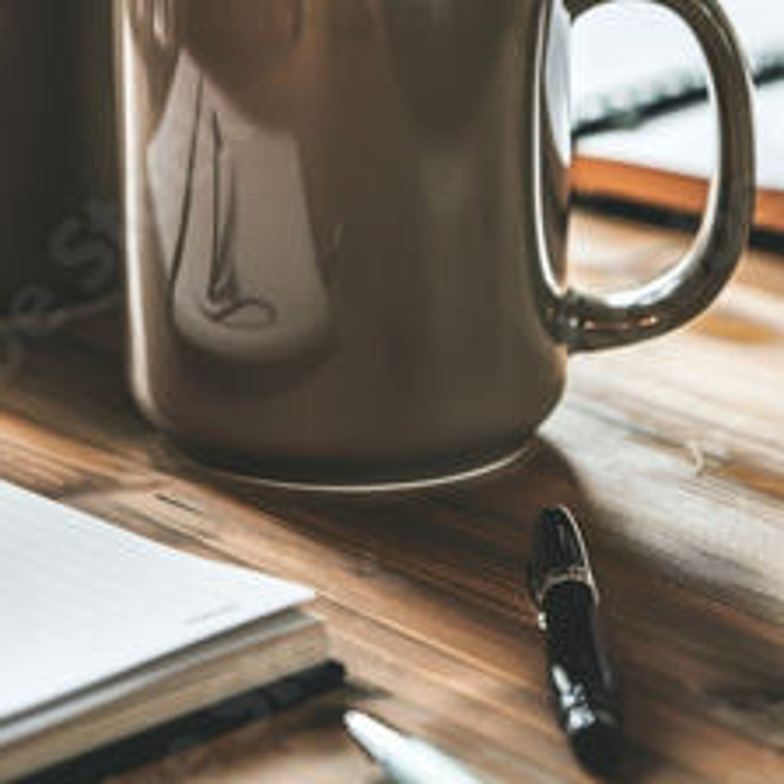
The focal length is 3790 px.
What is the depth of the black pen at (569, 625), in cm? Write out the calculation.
Edge pixels: (549, 507), (599, 778)
Physical span parallel to the image plane ~ 5.1 cm
Apparent span = sqrt((599 - 549)**2 + (778 - 507)**2) = 276 px
Distance from the camera = focal length * physical span / apparent span = 3790 * 5.1 / 276 = 70.0 cm
